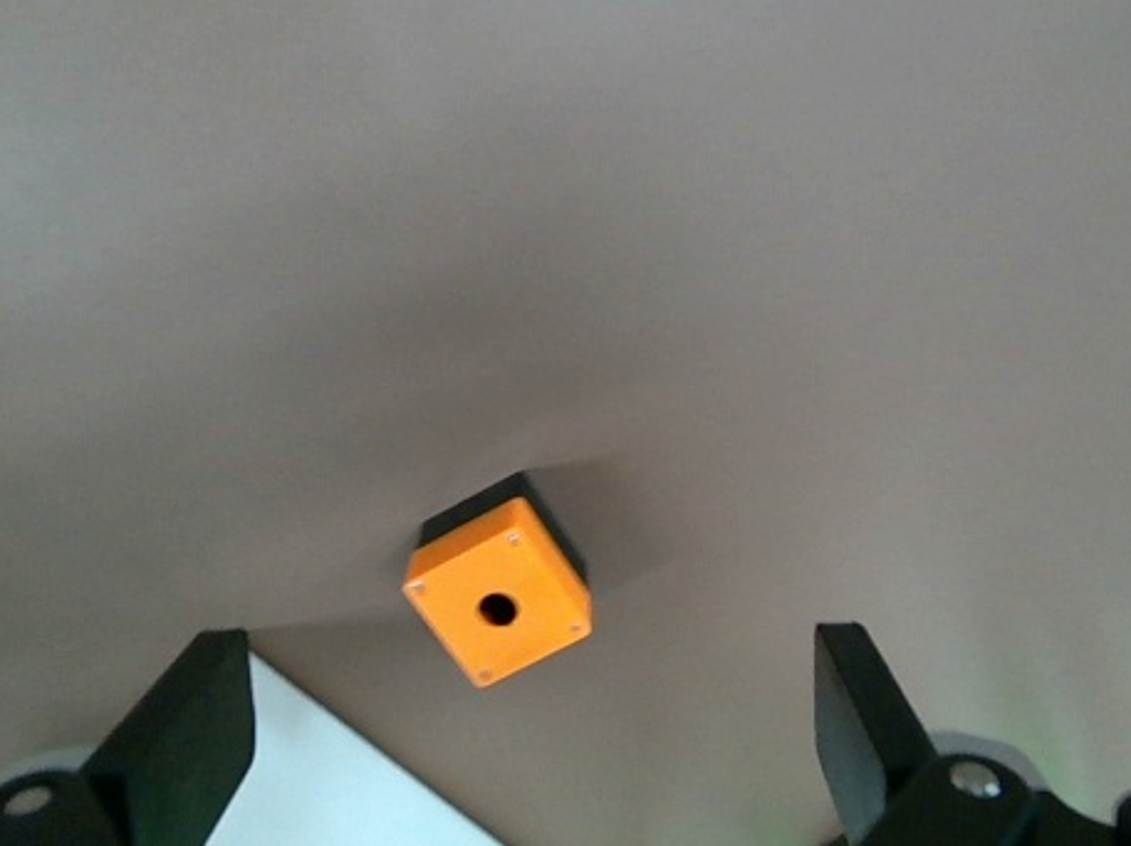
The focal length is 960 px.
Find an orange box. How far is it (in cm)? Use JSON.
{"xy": [498, 582], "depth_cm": 50.6}
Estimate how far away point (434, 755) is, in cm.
61.6
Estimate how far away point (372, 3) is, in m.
0.476
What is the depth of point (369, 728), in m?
0.608
